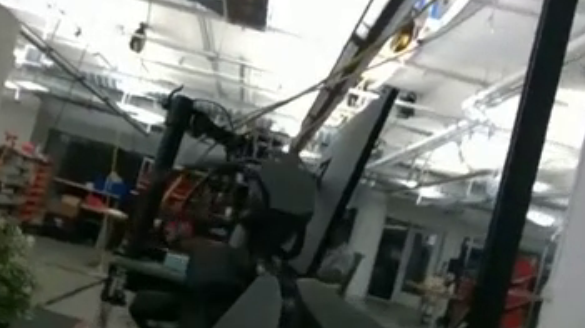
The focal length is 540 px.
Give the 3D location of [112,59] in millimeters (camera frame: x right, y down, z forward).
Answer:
(-1607, -933, 4747)

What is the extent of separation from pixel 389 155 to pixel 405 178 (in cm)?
26.2

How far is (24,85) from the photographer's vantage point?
448.7 cm

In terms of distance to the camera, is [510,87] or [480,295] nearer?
[480,295]

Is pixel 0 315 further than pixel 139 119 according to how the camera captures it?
No

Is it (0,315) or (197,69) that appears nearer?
(0,315)

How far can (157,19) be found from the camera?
4.653 meters

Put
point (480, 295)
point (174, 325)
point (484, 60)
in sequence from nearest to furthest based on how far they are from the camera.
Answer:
point (174, 325)
point (480, 295)
point (484, 60)

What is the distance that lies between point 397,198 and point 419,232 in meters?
0.341

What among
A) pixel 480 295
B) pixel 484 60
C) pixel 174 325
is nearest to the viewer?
pixel 174 325

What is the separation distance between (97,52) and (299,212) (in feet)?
15.291

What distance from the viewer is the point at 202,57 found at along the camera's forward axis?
16.349 ft

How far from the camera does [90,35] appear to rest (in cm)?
467.7

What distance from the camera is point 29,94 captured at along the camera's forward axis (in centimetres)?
449.5

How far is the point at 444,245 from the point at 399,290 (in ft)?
1.829

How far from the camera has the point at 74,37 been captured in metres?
4.658

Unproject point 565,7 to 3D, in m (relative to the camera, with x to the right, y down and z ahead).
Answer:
(0.377, -0.216, 0.806)

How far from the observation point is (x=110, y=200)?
15.132ft

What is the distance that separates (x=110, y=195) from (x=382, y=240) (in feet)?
7.869

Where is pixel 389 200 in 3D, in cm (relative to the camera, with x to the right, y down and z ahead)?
(83.2, 32.8, 482.3)

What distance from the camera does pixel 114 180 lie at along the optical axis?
4639 mm

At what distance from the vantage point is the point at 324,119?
189.78 inches

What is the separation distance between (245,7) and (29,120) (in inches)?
84.19
